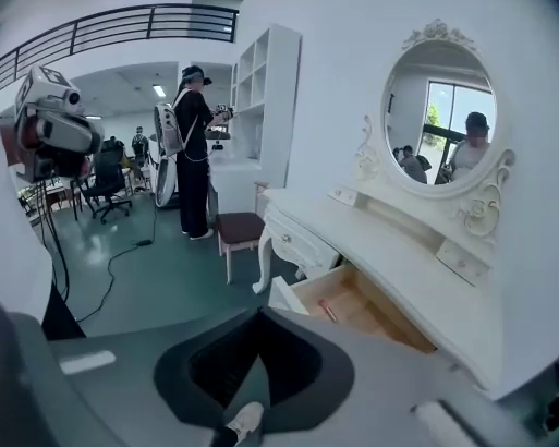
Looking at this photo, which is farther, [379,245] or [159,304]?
[159,304]

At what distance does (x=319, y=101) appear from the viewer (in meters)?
0.96

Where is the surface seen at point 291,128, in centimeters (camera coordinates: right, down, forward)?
(11.0, -78.3, 126.5)

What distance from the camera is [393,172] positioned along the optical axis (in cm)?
63.9

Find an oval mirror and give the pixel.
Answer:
(440, 92)

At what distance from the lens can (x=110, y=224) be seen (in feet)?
5.06

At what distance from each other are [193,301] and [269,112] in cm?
149.4

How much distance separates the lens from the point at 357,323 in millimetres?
372

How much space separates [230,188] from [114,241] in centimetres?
149.7

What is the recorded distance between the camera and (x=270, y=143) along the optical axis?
1.25 meters

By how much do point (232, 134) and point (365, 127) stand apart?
5.183ft

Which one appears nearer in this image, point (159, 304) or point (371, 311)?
point (371, 311)

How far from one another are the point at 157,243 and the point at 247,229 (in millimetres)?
1081

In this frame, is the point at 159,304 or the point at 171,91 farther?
the point at 171,91

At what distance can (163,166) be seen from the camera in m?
1.20

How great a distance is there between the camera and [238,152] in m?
1.76

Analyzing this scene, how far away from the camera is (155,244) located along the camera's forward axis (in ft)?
4.59

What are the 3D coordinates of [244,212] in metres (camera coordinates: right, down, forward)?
(-0.295, -0.099, 1.379)
